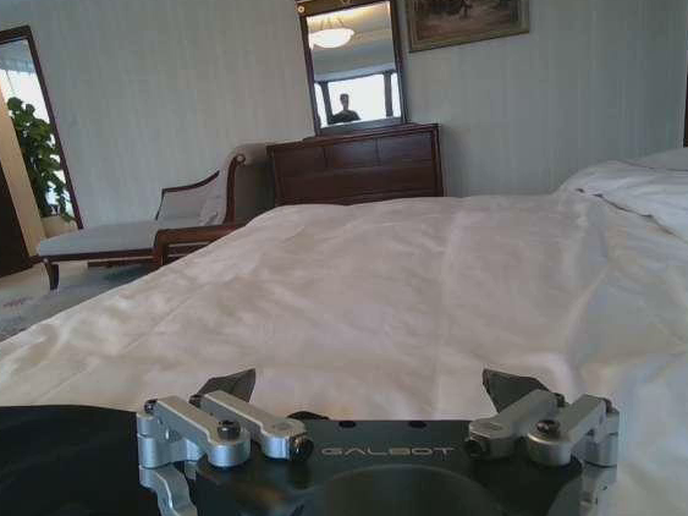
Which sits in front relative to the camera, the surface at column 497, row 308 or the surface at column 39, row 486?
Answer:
the surface at column 39, row 486
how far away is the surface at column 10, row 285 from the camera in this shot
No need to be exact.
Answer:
about 4.0 meters
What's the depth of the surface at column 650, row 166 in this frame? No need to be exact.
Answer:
about 1.3 meters
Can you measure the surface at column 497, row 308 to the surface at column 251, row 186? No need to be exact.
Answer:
about 2.9 meters
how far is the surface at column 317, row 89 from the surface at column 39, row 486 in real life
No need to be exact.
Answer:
about 3.5 meters
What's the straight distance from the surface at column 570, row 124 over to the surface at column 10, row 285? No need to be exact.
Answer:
about 4.5 meters
